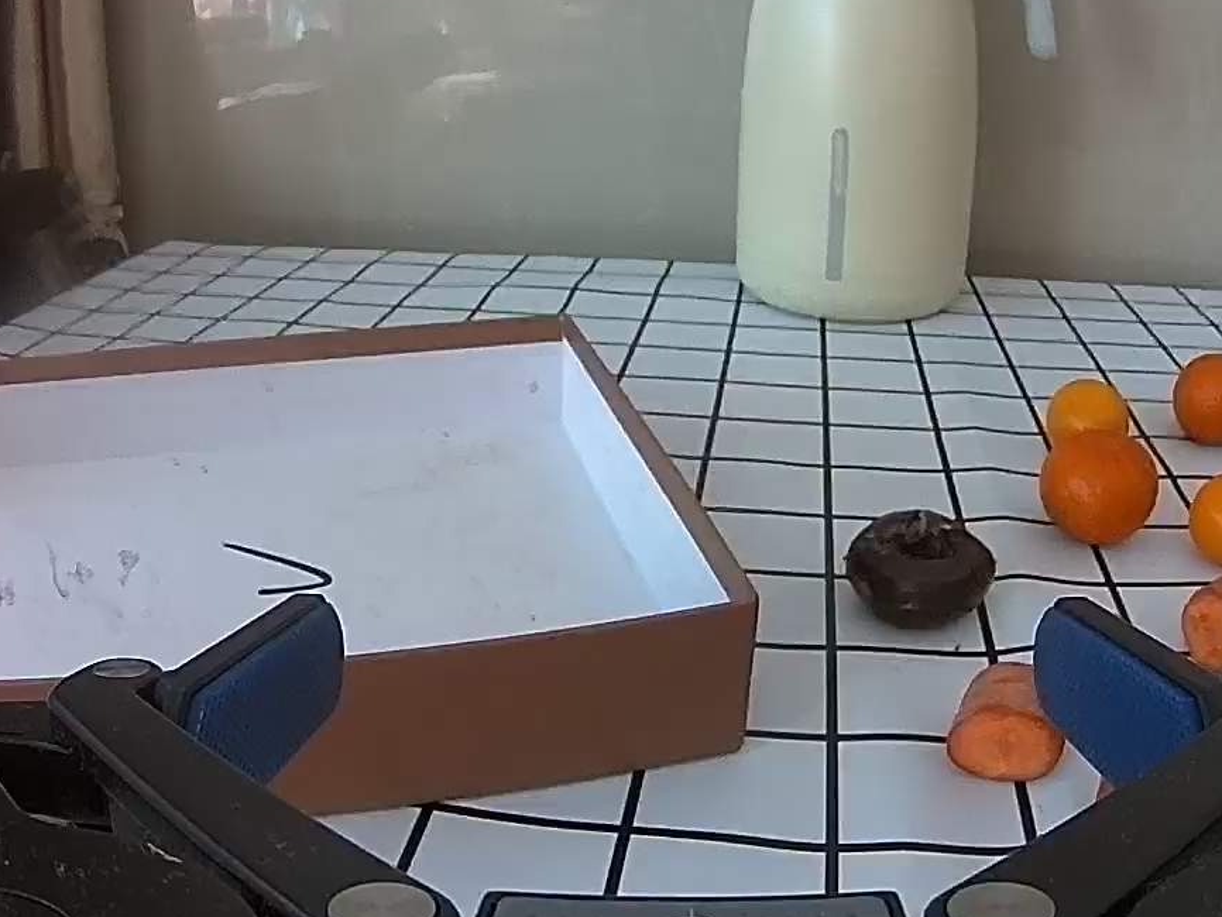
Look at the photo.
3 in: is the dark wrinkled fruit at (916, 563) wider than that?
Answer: No.
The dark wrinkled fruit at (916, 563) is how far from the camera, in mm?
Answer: I'd estimate 293 mm.
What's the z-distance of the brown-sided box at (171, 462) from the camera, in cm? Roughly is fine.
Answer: The brown-sided box at (171, 462) sits about 37 cm away.
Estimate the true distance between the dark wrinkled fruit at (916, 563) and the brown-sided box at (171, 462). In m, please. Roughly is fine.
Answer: Roughly 0.28 m.
